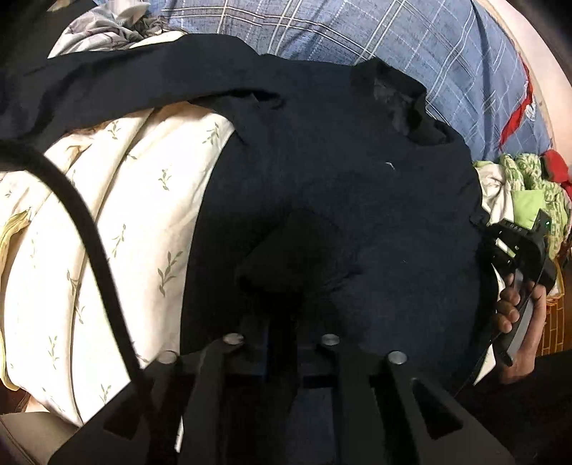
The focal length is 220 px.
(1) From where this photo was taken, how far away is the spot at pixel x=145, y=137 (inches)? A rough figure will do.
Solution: About 6 in.
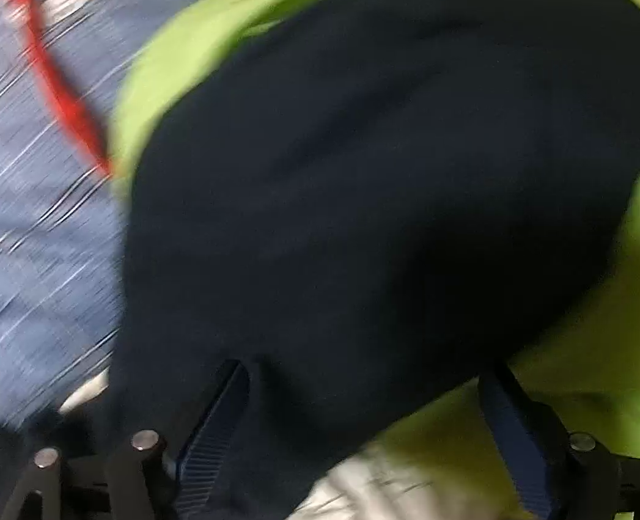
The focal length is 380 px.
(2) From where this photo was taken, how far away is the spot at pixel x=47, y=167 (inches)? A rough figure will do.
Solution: About 12 in.
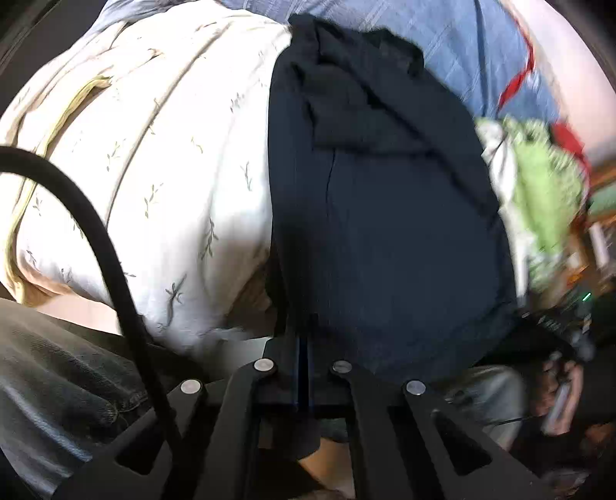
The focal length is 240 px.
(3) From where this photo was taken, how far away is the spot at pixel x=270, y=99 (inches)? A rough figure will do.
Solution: About 7 in.
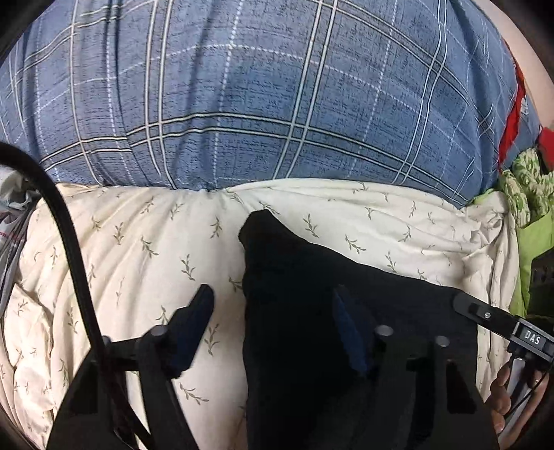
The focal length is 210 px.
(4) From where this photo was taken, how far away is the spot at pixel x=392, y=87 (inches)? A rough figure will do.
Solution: About 7 in.
